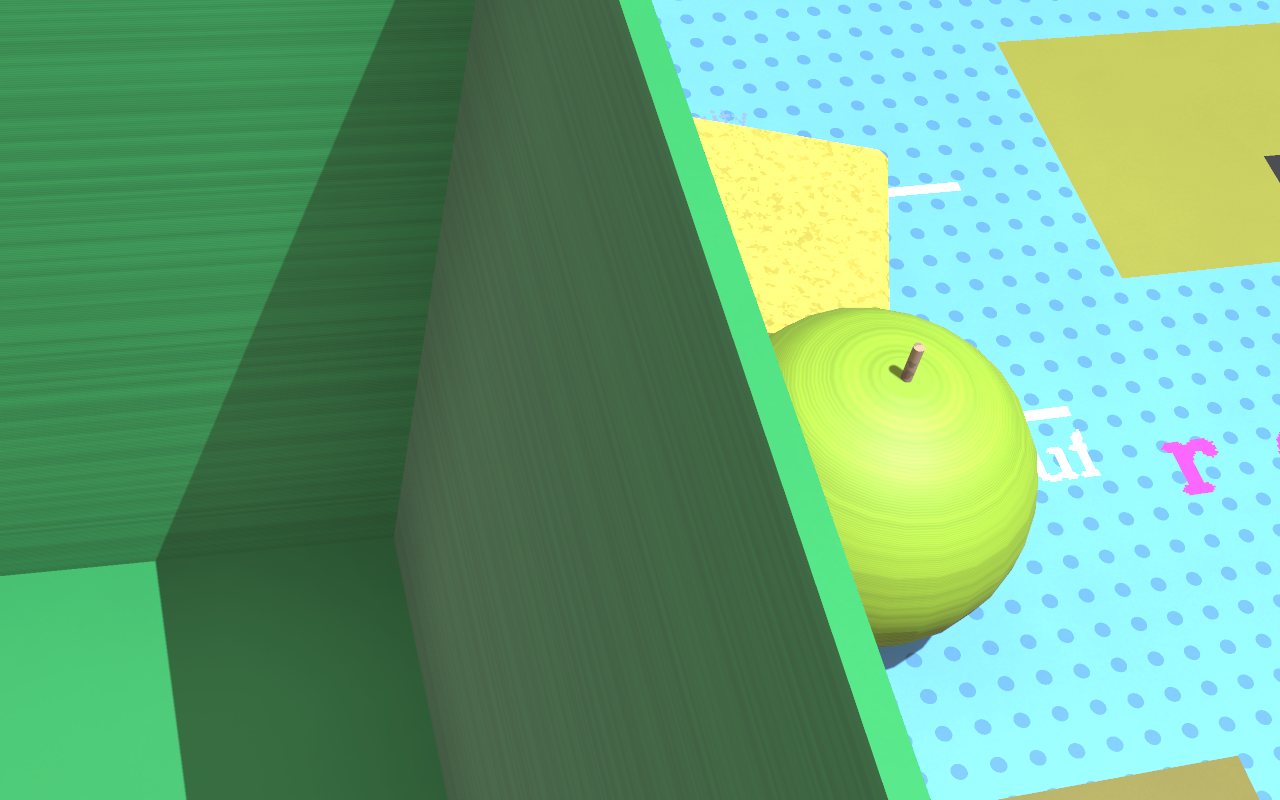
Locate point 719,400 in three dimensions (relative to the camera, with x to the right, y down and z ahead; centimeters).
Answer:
(1.0, 0.0, 26.6)

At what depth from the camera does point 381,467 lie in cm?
47.5

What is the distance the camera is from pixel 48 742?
451 mm

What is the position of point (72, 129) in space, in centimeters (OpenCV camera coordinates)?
(-9.7, -4.6, 37.7)

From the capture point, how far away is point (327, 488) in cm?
47.6

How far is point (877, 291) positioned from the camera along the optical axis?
525 millimetres

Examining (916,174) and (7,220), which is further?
(916,174)

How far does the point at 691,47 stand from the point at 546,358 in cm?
29.1

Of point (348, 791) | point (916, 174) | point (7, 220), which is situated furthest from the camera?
point (916, 174)

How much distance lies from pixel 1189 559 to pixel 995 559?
0.09 meters

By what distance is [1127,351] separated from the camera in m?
0.58

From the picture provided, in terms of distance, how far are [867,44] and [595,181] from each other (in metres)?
0.34

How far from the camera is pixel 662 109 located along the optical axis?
11.10 inches

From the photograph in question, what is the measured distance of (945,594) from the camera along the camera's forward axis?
0.47 meters

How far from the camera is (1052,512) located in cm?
53.9

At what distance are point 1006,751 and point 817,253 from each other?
0.410 feet

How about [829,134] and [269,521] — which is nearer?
[269,521]

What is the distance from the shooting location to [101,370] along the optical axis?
428mm

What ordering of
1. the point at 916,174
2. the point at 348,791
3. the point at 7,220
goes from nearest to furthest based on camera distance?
the point at 7,220, the point at 348,791, the point at 916,174

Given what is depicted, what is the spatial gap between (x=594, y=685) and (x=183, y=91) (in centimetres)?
12.6

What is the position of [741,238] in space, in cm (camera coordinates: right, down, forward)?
(2.4, -3.8, 52.8)

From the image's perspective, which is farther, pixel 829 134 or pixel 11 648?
pixel 829 134

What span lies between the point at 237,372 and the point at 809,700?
0.22m
